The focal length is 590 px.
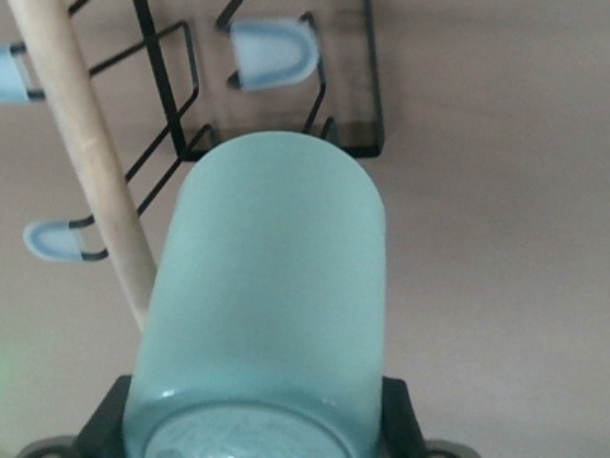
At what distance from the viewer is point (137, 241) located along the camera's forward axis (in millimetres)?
201

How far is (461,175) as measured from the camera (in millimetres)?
349

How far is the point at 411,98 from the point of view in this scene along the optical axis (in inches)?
12.88

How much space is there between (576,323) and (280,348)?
33.1 centimetres

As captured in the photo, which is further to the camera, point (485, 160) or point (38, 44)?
point (485, 160)

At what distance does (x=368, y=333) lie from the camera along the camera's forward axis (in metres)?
0.145

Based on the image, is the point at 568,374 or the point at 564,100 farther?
the point at 568,374

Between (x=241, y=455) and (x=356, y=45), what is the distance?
0.787 feet

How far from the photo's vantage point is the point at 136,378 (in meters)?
0.138

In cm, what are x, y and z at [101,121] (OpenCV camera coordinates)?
(-6.2, -3.3, 17.5)

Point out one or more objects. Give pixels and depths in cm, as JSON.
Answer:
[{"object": "pale green cup", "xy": [262, 342], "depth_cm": 12.8}]

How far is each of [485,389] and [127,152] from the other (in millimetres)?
319

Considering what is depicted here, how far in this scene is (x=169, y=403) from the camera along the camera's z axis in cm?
12.5

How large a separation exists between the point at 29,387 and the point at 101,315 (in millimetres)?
169

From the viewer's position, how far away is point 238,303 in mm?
136

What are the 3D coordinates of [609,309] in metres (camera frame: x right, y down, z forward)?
(0.200, 0.053, 0.384)

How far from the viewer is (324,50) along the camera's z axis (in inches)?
12.59
